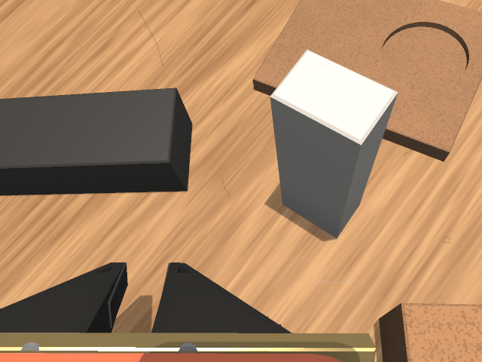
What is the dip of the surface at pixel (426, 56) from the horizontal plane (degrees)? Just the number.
0
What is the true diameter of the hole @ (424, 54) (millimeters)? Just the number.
39
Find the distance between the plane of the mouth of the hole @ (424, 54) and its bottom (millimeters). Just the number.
3
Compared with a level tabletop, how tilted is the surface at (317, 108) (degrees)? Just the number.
0
